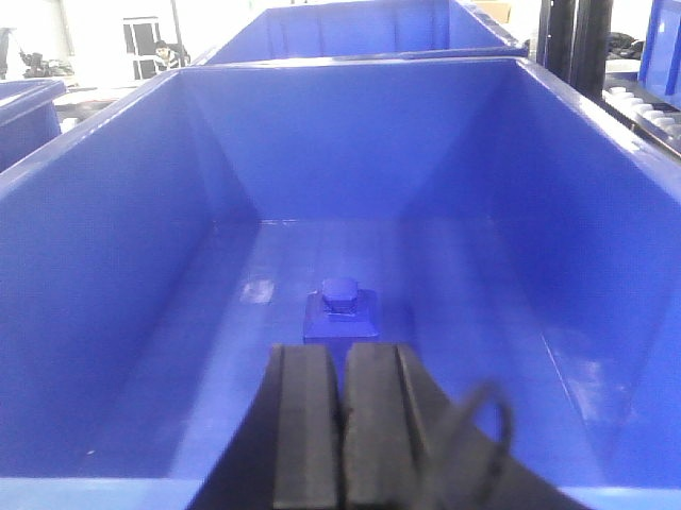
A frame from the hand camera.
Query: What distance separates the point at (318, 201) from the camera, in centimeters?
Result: I'd say 57.6 cm.
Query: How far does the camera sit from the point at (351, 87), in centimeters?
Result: I'd say 52.1 cm.
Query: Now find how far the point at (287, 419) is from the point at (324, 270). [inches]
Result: Approximately 16.2 in.
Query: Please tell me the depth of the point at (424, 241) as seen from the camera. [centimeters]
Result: 53.4 cm or so.
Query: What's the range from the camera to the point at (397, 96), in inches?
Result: The camera is 20.5 in from the point at (397, 96).
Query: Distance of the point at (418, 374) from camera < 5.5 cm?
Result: Nope
